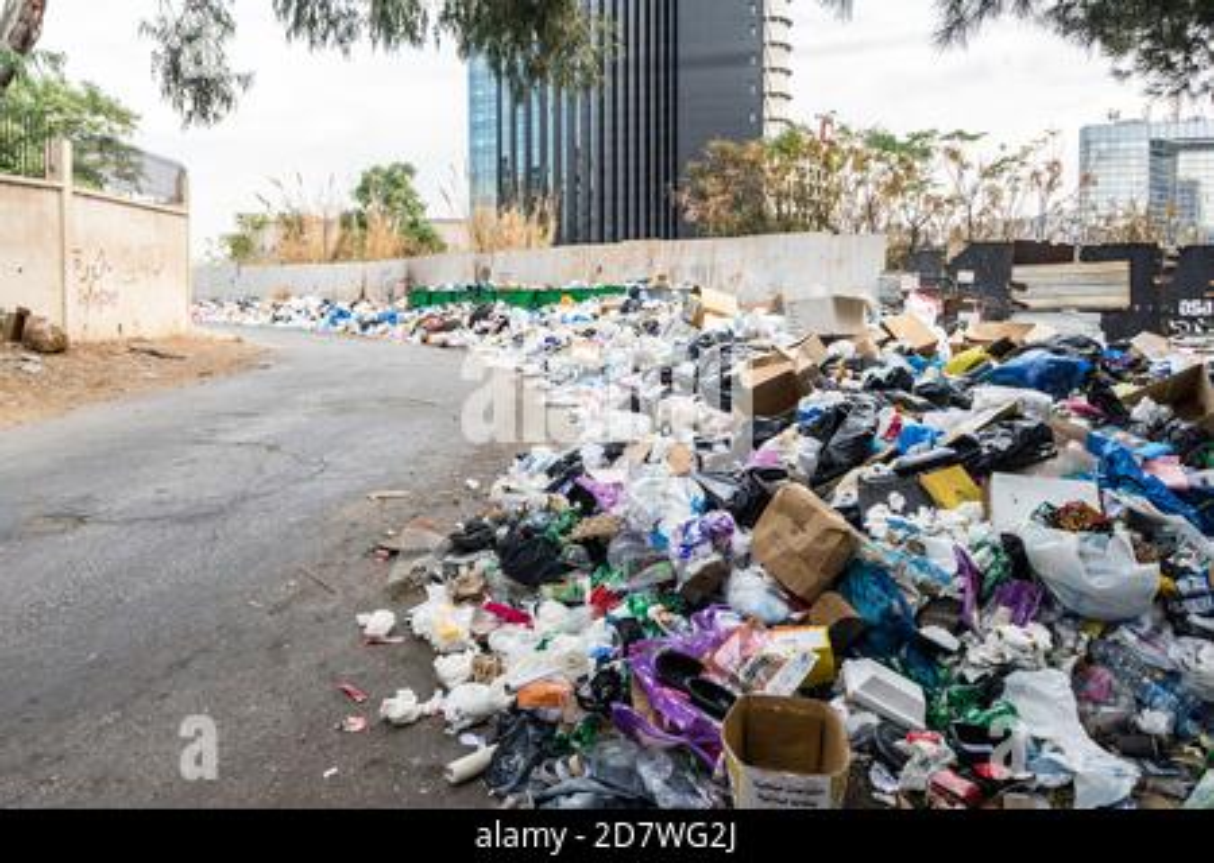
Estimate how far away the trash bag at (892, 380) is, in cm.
577.7
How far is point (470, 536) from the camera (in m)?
4.531
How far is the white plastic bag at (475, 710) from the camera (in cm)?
313.2
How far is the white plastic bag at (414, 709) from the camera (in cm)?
315.0
